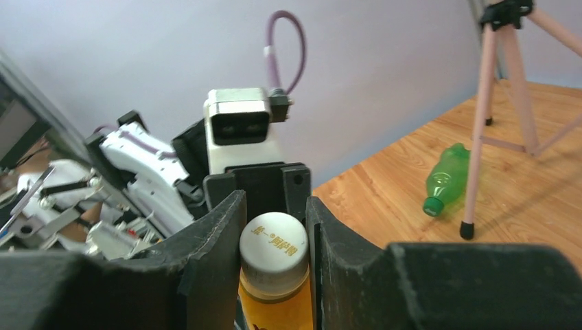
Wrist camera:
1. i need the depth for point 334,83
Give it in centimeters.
Approx. 75.8 centimeters
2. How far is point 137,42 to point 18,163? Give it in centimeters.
Approx. 37.7 centimeters
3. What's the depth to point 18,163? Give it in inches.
Approx. 25.4 inches
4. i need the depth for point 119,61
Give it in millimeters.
Approx. 675 millimeters
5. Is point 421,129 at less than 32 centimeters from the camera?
No
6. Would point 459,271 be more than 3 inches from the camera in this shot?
No
